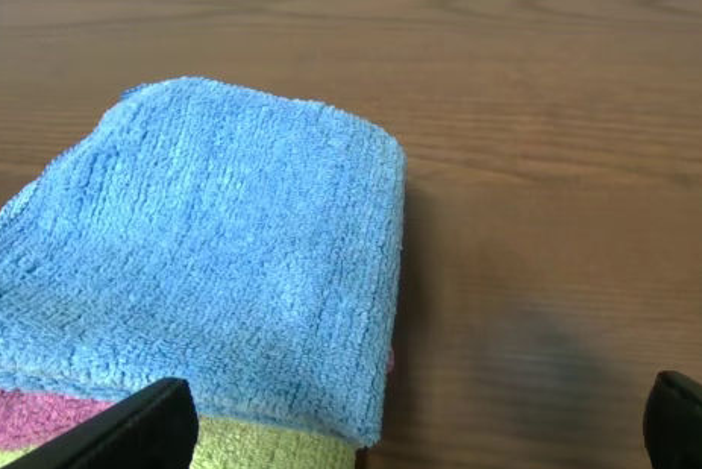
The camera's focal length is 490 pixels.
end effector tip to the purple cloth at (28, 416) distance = 147 mm
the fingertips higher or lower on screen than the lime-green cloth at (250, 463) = higher
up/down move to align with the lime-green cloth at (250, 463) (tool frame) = down by 88 mm
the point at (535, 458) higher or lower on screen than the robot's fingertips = lower
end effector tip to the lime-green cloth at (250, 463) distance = 119 mm
